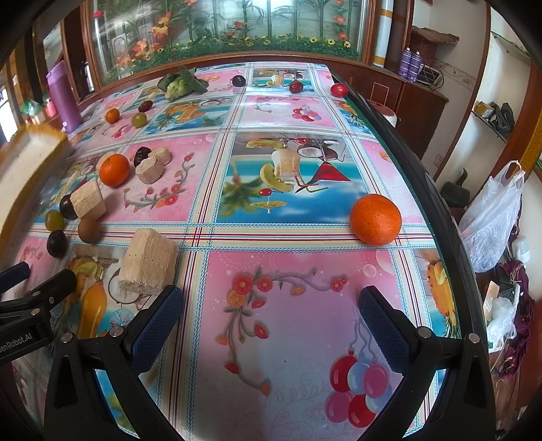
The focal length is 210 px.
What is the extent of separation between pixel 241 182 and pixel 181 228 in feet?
0.203

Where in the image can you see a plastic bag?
(491, 217)

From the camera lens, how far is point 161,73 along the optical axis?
877 millimetres

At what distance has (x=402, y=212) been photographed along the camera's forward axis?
0.151 m

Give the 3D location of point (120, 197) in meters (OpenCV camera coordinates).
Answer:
(-0.142, -0.027, 0.160)

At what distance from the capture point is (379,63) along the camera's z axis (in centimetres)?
93.4

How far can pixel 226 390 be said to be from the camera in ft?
0.261

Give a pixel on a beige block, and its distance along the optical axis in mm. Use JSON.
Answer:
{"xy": [148, 261], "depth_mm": 98}

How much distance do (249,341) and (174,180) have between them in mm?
147

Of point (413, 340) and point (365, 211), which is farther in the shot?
point (365, 211)

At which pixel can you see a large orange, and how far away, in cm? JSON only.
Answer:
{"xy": [375, 219], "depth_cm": 11.5}

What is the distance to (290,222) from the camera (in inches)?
5.67

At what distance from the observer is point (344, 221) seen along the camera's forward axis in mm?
145

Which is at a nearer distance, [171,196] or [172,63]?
[171,196]

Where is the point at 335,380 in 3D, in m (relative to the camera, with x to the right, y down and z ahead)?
(0.034, 0.080, 0.082)

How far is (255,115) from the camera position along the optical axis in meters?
0.250

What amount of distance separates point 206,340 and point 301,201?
0.116 m

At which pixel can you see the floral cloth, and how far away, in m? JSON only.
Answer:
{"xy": [288, 339], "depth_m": 0.098}

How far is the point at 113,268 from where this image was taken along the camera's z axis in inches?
4.67

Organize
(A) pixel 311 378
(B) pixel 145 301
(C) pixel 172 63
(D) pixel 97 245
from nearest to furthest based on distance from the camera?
1. (A) pixel 311 378
2. (B) pixel 145 301
3. (D) pixel 97 245
4. (C) pixel 172 63

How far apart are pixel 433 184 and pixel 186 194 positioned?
0.793 ft
